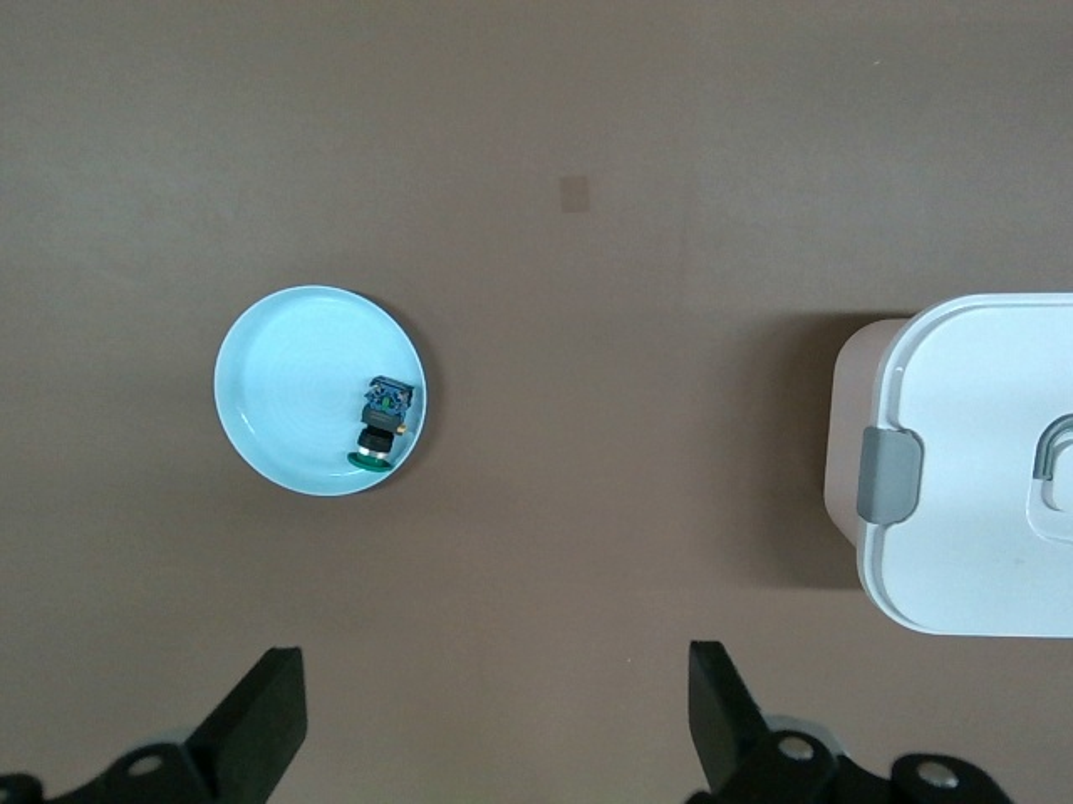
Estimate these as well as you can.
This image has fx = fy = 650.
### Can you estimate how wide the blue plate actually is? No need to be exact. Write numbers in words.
One hundred eighty-six millimetres

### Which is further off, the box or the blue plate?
The blue plate

